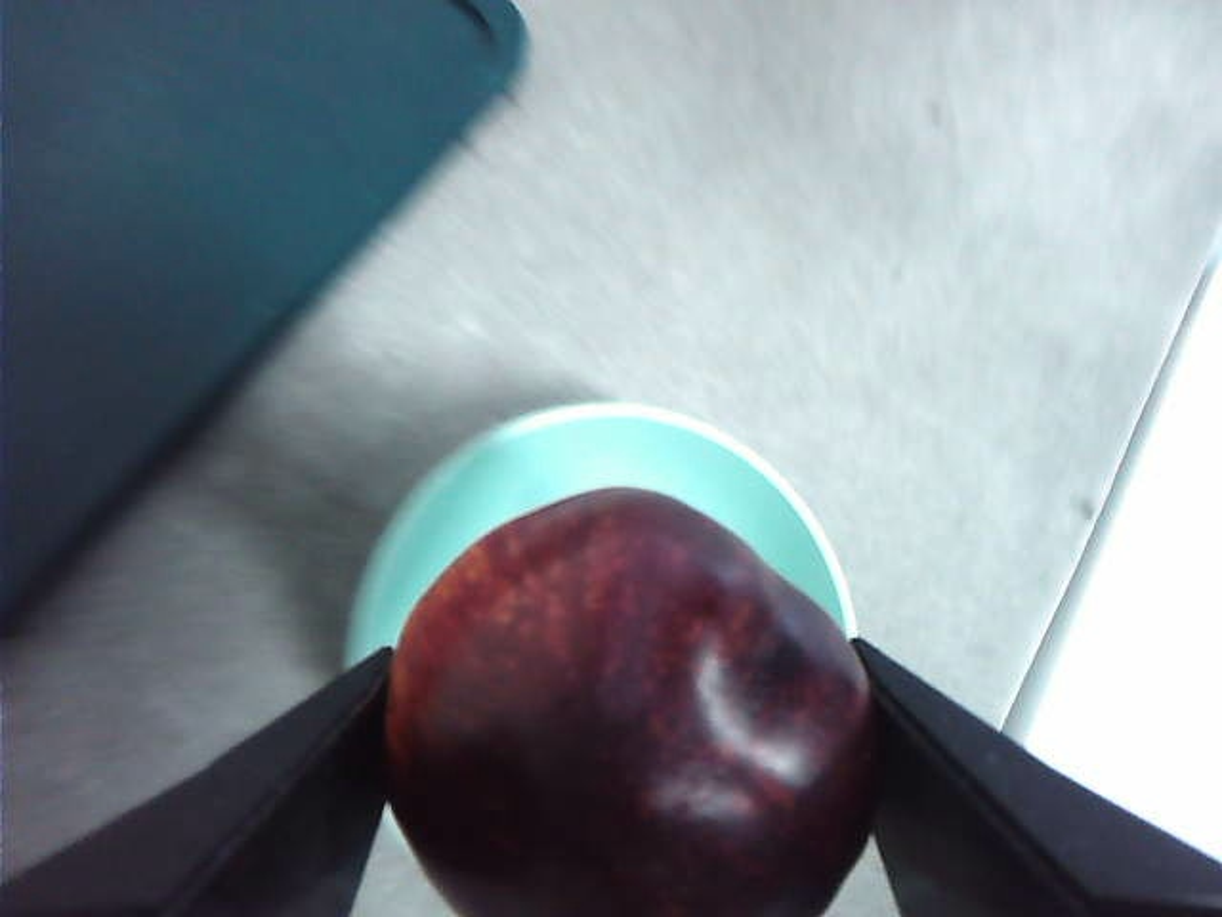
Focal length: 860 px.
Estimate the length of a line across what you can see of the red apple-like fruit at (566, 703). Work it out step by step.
Actual span ≈ 5.6 cm
Endpoints: (390, 703), (871, 703)
Apparent span = 871 - 390 = 481 px
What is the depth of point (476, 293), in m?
0.278
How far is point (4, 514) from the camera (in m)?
0.228
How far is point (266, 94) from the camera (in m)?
0.276
